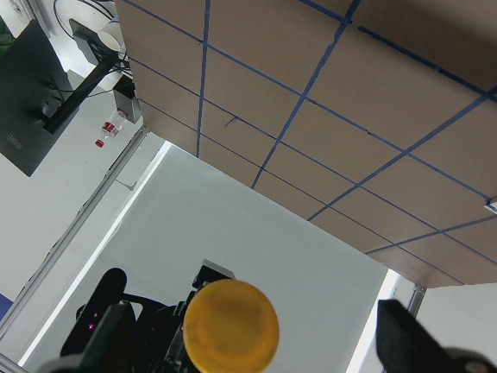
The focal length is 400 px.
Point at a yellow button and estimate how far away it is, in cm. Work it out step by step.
Position in the image: (231, 323)
Endpoints: (183, 326), (278, 326)
Size in the image = 278 - 183 = 95 px
Actual size: about 4.2 cm
Distance = focal length * actual size / size in the image = 400 * 4.2 / 95 = 17.7 cm
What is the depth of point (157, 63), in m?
1.06
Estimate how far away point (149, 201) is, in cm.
259.2
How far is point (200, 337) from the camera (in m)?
0.17
